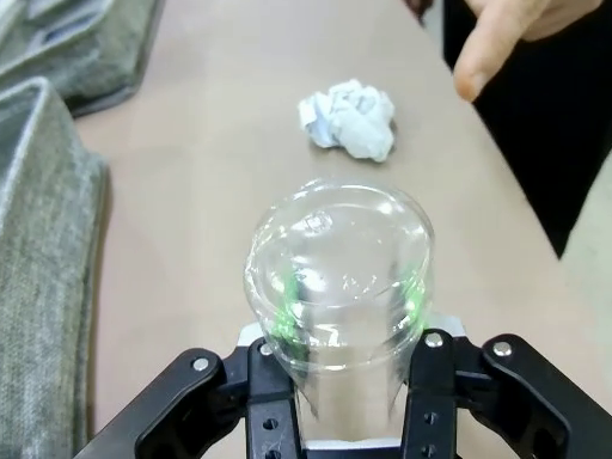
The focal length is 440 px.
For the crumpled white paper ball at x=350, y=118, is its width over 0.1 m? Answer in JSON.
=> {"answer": false}
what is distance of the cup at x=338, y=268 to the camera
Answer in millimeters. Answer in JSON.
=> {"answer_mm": 105}
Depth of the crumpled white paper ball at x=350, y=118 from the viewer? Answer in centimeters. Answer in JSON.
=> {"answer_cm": 26.8}
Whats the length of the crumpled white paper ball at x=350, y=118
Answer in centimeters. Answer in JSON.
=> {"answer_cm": 6.4}
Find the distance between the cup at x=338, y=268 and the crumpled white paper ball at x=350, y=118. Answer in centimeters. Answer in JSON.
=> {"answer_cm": 17.4}
